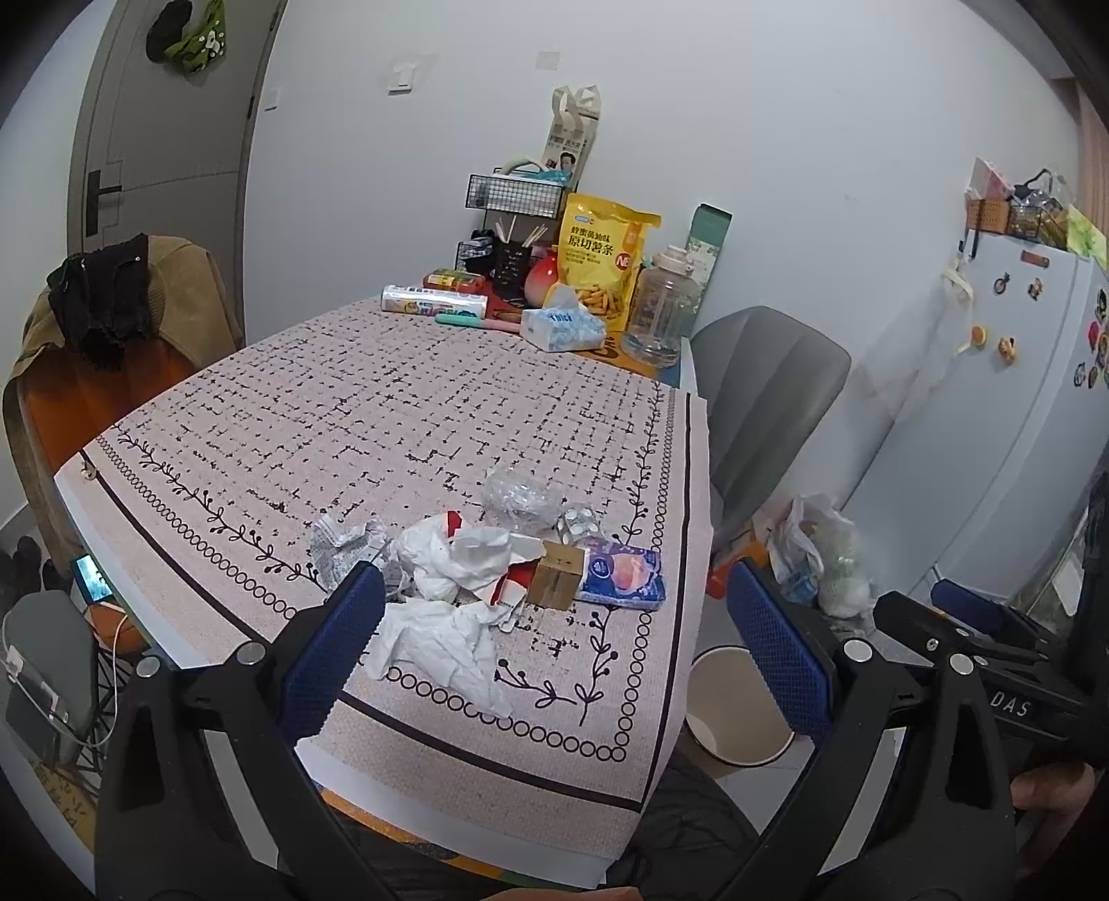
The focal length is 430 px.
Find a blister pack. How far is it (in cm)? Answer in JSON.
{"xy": [579, 522], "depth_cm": 35.9}
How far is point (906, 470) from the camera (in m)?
0.910
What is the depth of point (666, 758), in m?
0.226
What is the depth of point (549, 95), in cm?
91.0
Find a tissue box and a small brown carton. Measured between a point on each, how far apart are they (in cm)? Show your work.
Tissue box: at (562, 326), depth ≈ 71.9 cm
Small brown carton: at (555, 574), depth ≈ 28.8 cm
Gap across the image ≈ 29.4 cm
Depth gap = 71.9 − 28.8 = 43.1 cm
Total distance = √(gap across the image² + depth gap²) = √(29.4² + 43.1²) = 52.2 cm
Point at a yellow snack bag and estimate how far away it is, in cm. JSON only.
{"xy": [604, 257], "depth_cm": 83.7}
